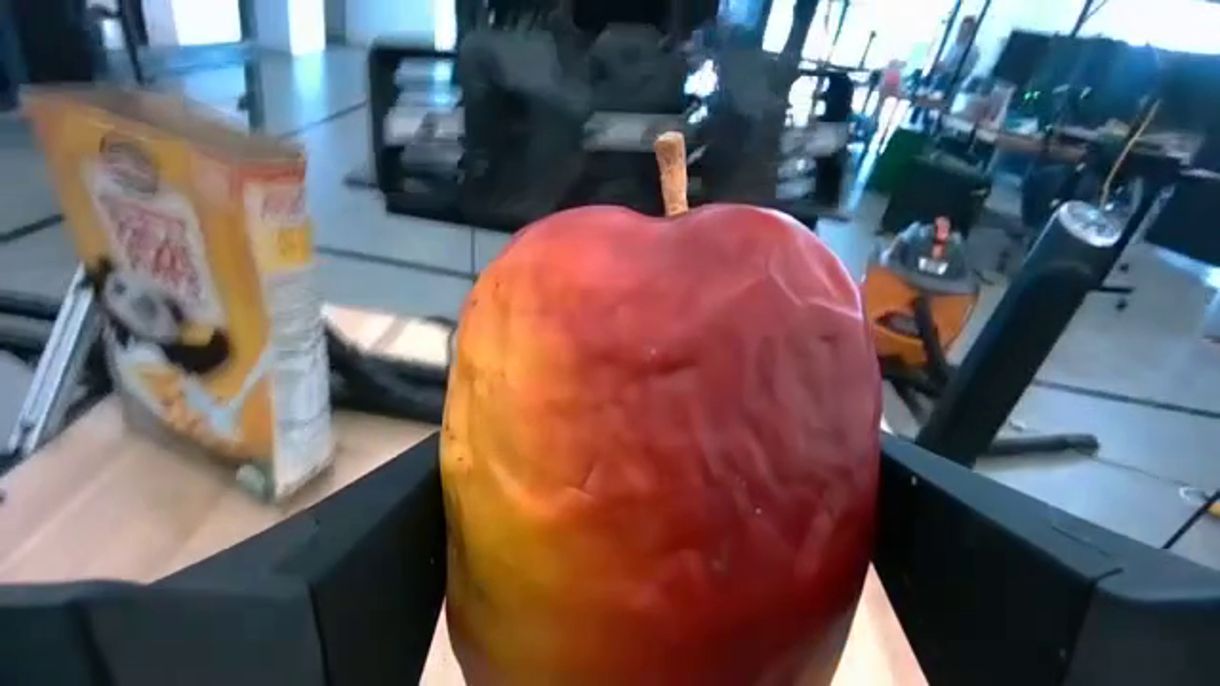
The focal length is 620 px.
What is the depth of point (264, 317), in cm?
38.3
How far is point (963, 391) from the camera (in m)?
1.372
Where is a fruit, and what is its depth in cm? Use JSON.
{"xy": [662, 403], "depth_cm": 7.4}
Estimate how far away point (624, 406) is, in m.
0.074
